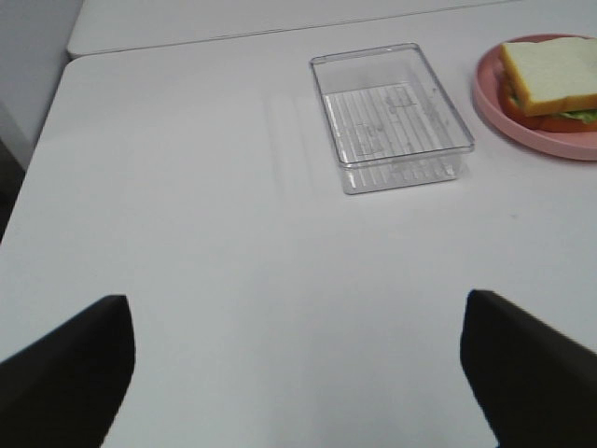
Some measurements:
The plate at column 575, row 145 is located 0.450 m from the end effector's fingertips.
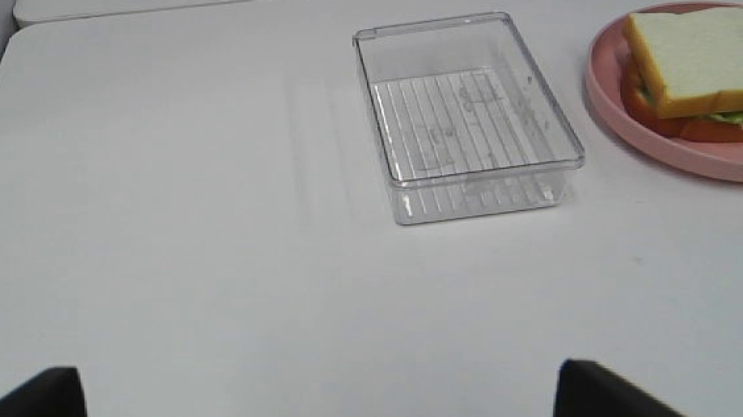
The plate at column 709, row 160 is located 0.448 m from the end effector's fingertips.
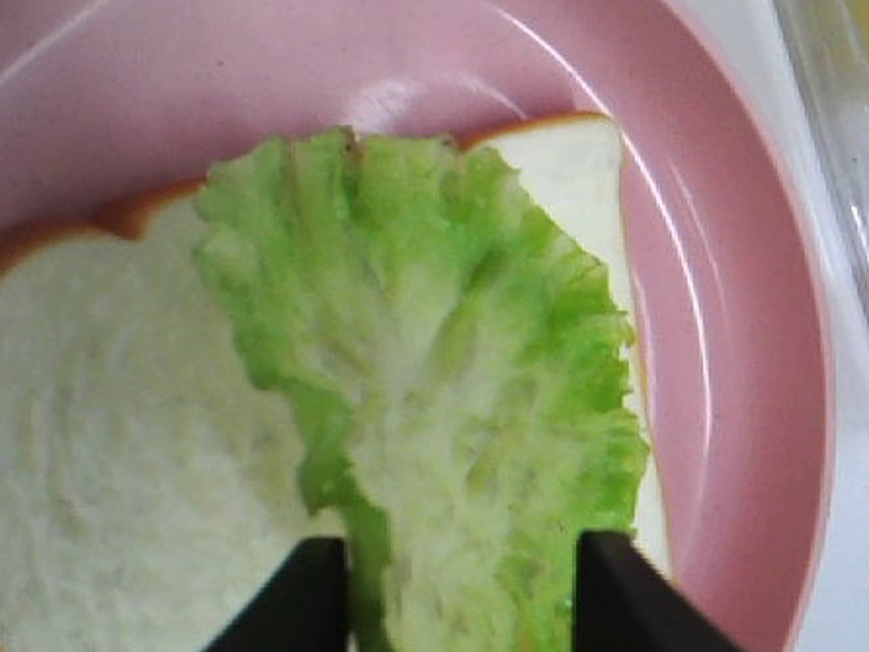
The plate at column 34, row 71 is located 0.106 m from the end effector's fingertips.
